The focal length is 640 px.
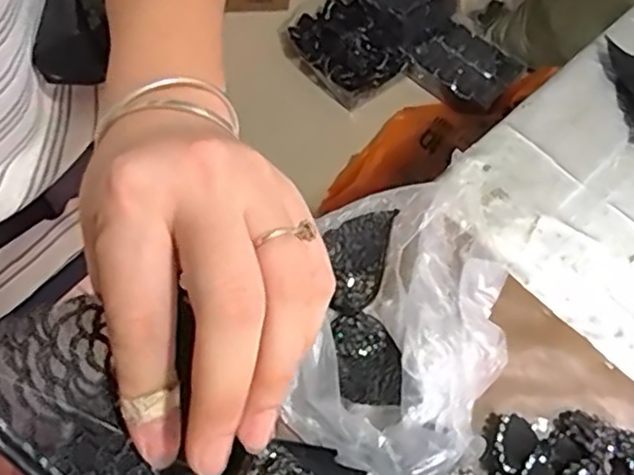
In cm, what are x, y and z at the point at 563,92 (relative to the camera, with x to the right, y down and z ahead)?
(30.5, -17.9, 77.1)

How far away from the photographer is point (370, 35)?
159.6 cm

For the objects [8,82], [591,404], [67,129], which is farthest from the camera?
[591,404]

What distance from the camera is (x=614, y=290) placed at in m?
0.675

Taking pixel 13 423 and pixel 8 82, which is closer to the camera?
pixel 13 423

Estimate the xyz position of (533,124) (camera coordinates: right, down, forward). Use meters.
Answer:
(0.258, -0.135, 0.750)

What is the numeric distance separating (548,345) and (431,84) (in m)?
1.070

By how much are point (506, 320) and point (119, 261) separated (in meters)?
0.541

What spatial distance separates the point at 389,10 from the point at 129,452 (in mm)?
1495

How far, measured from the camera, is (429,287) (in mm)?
629

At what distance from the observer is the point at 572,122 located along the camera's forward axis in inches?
29.52

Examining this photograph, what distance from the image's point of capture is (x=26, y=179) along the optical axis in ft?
1.144

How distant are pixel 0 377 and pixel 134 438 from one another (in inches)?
1.66

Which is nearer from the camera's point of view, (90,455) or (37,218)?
(90,455)

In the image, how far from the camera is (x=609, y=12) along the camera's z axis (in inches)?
53.35

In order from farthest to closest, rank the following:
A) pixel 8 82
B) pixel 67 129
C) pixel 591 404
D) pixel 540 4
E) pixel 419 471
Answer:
pixel 540 4
pixel 591 404
pixel 419 471
pixel 67 129
pixel 8 82

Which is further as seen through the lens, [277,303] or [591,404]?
[591,404]

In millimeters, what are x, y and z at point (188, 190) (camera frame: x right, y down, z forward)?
(-38, -14, 192)

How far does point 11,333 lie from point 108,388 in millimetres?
33

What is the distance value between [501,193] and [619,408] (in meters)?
0.252

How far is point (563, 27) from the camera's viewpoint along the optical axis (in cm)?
147.4

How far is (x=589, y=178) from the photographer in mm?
721

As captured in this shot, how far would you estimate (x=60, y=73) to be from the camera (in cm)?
34.2
